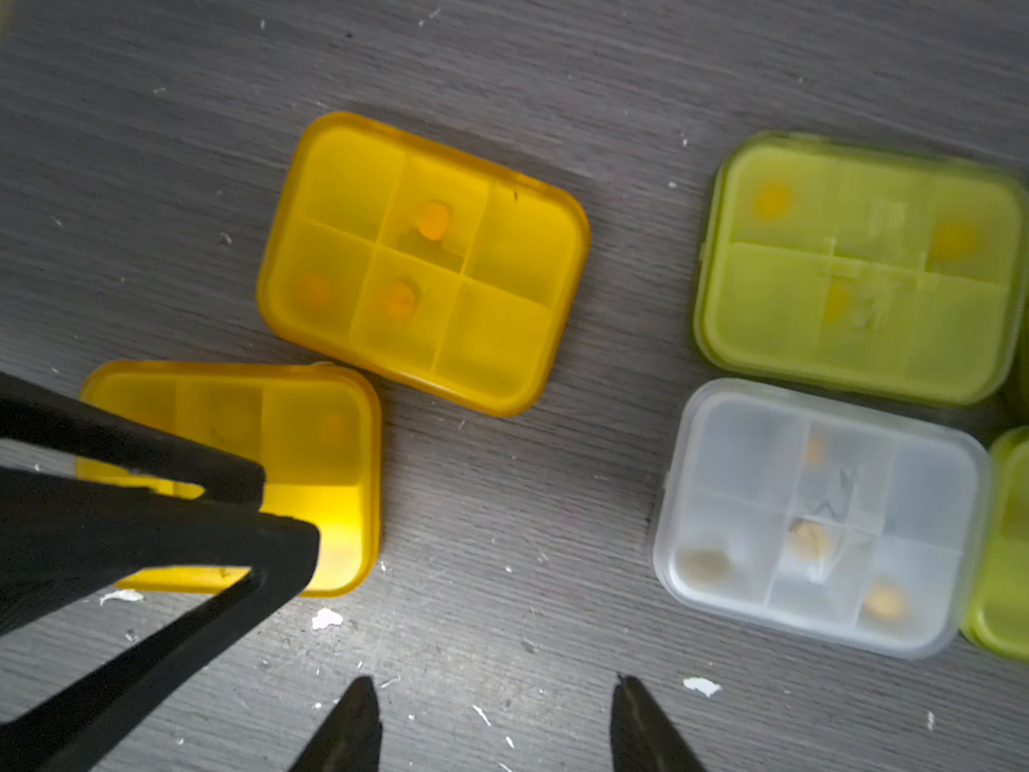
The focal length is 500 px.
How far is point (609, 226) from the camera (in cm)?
17.3
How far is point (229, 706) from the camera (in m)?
0.182
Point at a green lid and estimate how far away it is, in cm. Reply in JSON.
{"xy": [861, 253], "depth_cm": 14.9}
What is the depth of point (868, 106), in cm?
16.9
